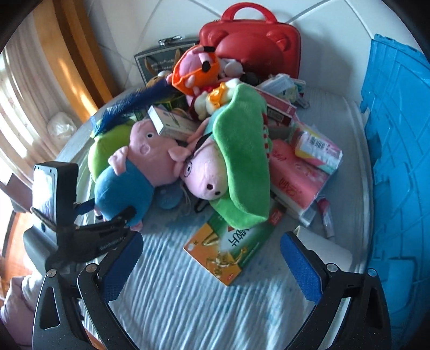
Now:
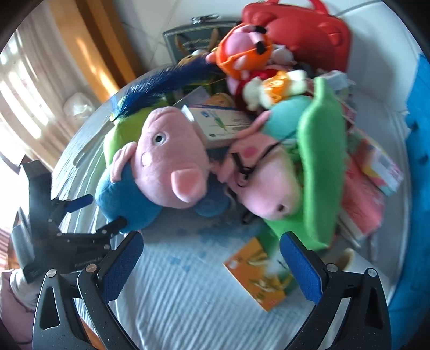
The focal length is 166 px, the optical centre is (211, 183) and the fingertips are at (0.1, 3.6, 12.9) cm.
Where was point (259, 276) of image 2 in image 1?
[213, 254]
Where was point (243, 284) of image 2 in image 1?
[202, 263]
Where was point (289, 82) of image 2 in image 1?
[225, 91]
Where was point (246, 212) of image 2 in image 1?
[198, 202]
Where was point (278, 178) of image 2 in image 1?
[207, 164]
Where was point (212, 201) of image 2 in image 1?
[170, 196]
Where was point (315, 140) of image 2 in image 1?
[228, 133]
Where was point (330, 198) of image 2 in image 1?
[253, 178]
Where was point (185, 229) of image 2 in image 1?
[156, 223]
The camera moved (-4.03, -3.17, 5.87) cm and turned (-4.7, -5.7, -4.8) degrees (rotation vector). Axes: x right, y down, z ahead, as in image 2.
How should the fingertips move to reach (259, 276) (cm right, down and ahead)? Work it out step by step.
In image 1: (213, 254)
Lens distortion: too large to triangulate
Depth by eye ≈ 16.3 cm
Right of the camera ≈ 5.4 cm
Down from the camera ≈ 10.6 cm
Offset = (right, down, depth) - fingertips = (5.4, 10.6, 16.3) - (0.1, 3.6, 12.9) = (5.3, 7.0, 3.4) cm
Is that point where the fingertips would close? no
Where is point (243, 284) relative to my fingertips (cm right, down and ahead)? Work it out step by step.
In image 1: (202, 263)
Lens distortion: too large to triangulate
Depth by eye ≈ 16.2 cm
Right of the camera ≈ 3.6 cm
Down from the camera ≈ 11.6 cm
Offset = (right, down, depth) - fingertips = (3.6, 11.6, 16.2) - (0.1, 3.6, 12.9) = (3.5, 8.0, 3.3) cm
Is that point where the fingertips would close? no
